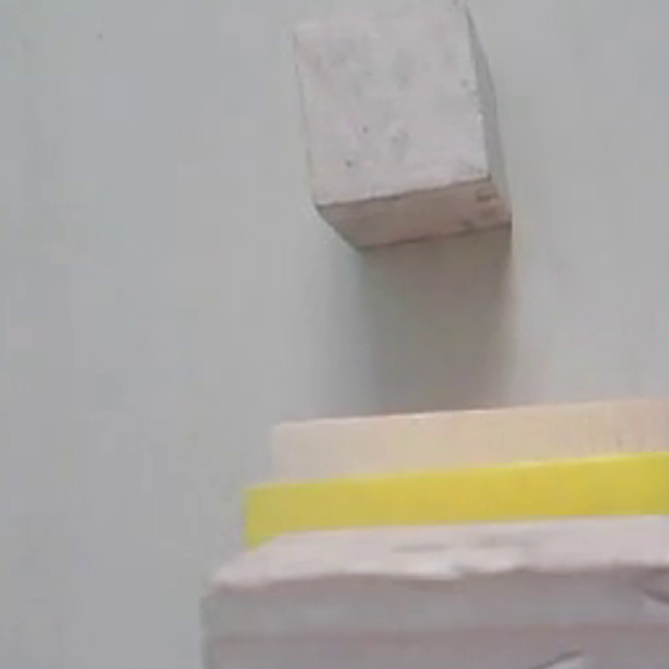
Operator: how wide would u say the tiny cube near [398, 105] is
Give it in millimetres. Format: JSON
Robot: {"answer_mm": 40}
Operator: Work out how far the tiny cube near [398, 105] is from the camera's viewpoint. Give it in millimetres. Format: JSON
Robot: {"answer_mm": 275}
